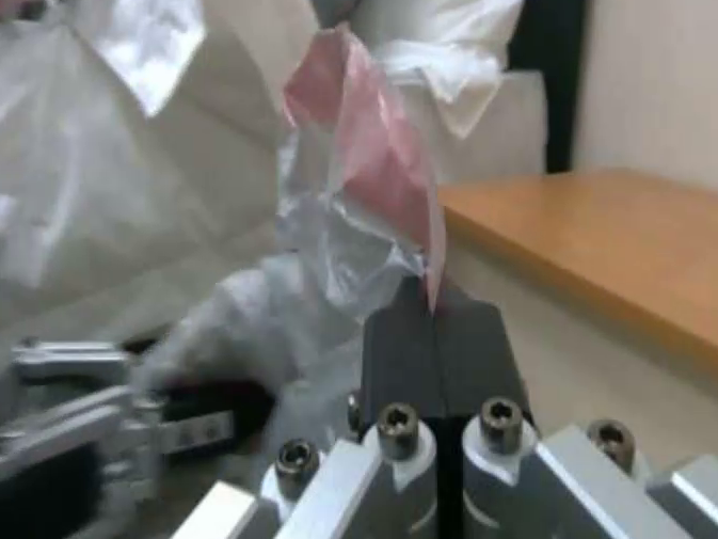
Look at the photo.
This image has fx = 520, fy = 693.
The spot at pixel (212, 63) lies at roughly 41.2 centimeters from the camera.
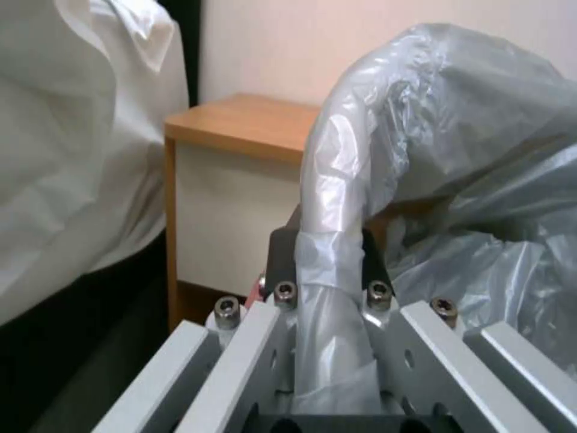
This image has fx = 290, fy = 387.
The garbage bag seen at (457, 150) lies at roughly 13.7 centimeters from the camera.
